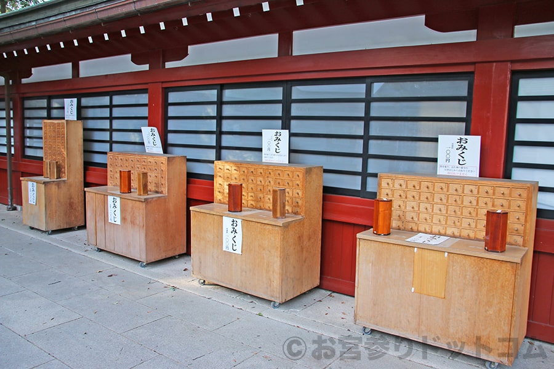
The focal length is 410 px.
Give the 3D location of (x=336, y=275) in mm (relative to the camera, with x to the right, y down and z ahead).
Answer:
(702, 1080, 4824)

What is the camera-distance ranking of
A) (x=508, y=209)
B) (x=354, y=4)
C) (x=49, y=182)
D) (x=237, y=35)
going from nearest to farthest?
1. (x=508, y=209)
2. (x=354, y=4)
3. (x=237, y=35)
4. (x=49, y=182)

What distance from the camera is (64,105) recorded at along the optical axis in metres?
7.93

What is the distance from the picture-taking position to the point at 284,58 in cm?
497

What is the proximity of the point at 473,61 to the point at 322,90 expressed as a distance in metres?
1.65

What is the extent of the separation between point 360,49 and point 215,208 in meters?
2.45

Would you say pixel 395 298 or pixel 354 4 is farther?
pixel 354 4

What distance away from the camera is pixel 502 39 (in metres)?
3.70

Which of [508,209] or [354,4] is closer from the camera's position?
[508,209]

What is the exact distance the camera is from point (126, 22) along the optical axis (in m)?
5.48

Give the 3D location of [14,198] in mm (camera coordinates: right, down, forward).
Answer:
(-5970, 315, 9281)

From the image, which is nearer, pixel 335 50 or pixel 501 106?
pixel 501 106

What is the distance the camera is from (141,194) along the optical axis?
5.61 metres

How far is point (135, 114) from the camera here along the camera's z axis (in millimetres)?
6992

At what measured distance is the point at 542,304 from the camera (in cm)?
370

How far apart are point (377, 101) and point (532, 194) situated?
181cm

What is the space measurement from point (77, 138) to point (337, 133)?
503 centimetres

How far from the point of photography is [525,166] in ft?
12.3

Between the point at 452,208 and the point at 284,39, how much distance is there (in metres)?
2.83

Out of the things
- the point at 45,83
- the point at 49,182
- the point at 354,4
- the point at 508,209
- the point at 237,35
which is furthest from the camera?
the point at 45,83

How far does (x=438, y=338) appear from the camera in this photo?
11.1 feet

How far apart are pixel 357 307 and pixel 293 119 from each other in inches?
95.2

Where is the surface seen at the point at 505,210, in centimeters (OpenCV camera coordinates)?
(190, 21, 340)
